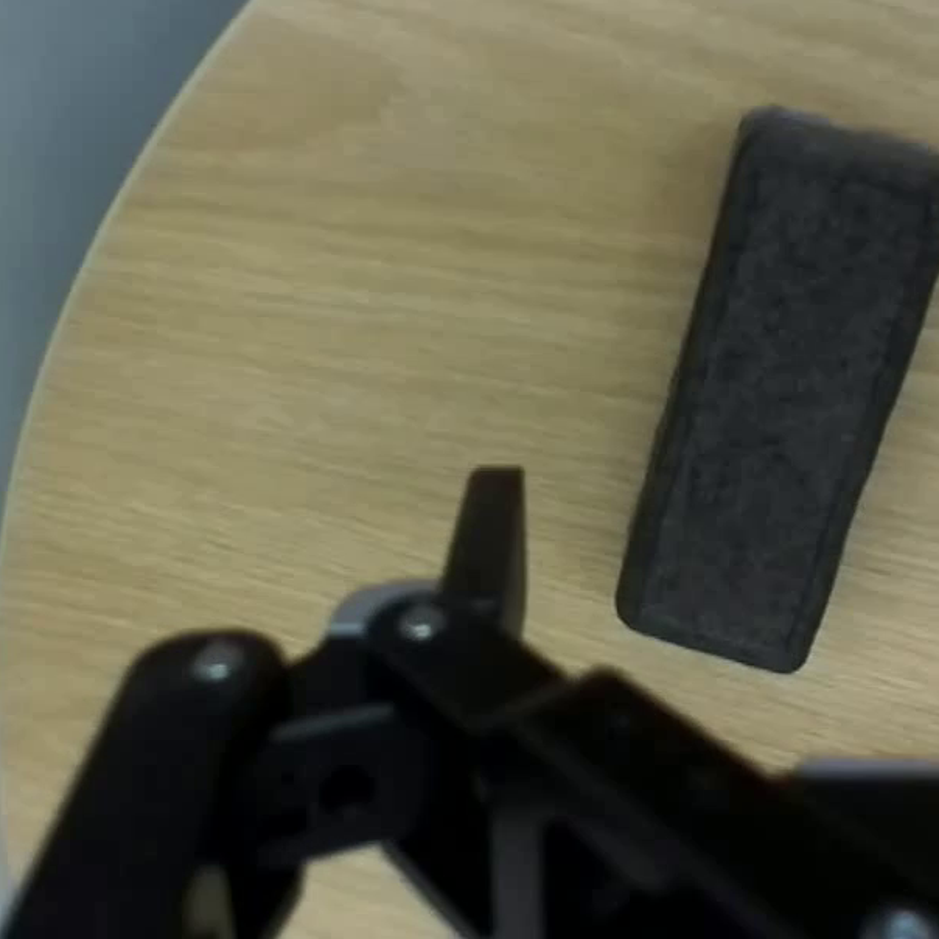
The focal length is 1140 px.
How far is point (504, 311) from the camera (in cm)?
29.7
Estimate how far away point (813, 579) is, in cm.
27.8
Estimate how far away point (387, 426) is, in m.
0.315
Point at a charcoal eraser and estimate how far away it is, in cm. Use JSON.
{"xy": [796, 395], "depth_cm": 26.4}
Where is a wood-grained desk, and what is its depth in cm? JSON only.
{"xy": [311, 316], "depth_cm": 30.8}
